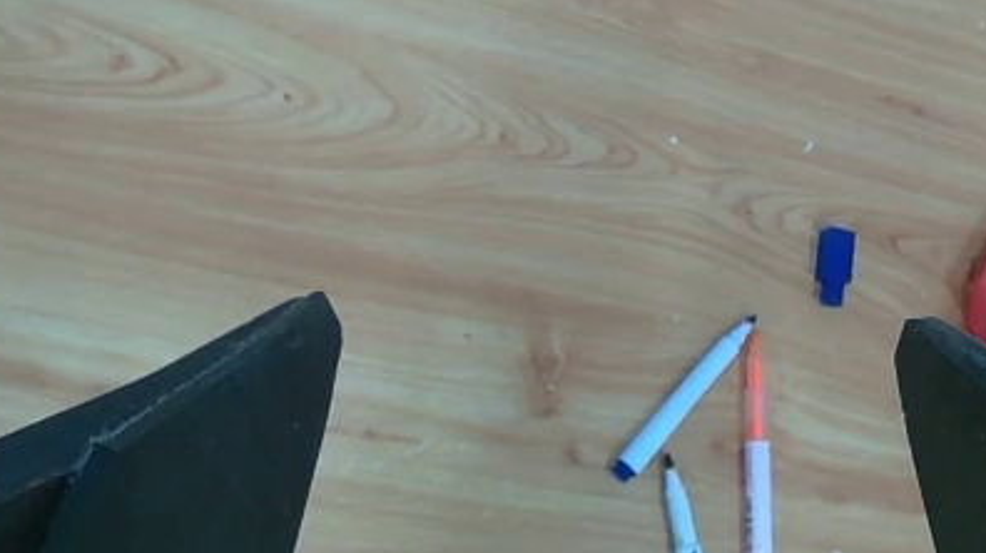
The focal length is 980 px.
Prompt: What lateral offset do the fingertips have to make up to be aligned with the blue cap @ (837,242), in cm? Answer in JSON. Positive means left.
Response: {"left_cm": -9.1}

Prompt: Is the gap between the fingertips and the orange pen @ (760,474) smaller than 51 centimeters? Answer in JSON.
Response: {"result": true}

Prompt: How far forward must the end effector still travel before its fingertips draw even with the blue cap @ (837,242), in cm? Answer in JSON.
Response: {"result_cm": 17.7}

